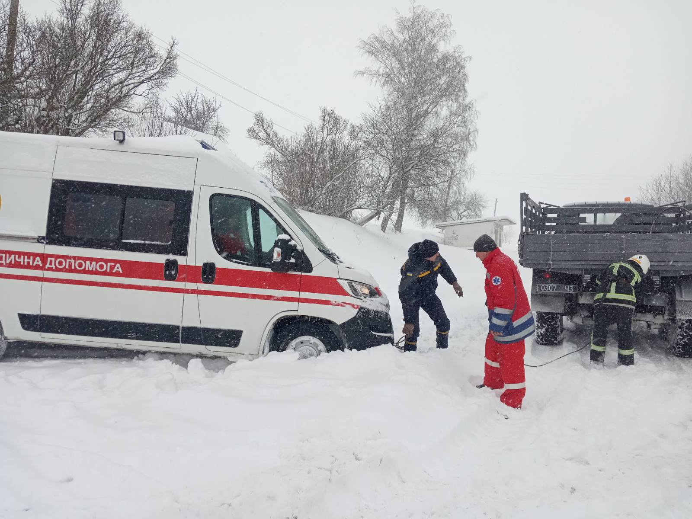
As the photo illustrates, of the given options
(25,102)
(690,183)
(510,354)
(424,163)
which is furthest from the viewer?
(690,183)

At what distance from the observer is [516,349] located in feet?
14.5

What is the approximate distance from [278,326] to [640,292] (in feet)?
15.6

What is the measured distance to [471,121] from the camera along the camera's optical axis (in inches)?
1057

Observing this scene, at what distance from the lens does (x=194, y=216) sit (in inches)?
181

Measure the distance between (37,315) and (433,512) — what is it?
4162 millimetres

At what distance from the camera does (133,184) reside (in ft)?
15.1

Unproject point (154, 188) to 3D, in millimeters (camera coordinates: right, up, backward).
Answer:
(-1942, 716, -4621)

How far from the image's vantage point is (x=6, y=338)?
458 cm

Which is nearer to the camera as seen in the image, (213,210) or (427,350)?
(213,210)

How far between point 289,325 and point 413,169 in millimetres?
17888

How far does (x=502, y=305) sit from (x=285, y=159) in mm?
16607

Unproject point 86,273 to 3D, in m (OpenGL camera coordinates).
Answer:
(-2.58, -0.14, -4.53)

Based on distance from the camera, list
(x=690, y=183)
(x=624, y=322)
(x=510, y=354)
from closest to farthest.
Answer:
(x=510, y=354) < (x=624, y=322) < (x=690, y=183)

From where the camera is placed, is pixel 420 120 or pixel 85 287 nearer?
pixel 85 287

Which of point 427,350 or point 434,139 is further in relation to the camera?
point 434,139

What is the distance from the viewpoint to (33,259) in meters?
4.54

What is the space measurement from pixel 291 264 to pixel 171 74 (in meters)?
16.1

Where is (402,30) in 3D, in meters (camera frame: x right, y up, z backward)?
(3.12, 12.75, -25.45)

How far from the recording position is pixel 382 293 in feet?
16.9

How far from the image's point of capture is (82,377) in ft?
13.3

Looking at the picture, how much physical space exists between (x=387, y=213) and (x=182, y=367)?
18.2m

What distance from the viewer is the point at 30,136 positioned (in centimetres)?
473
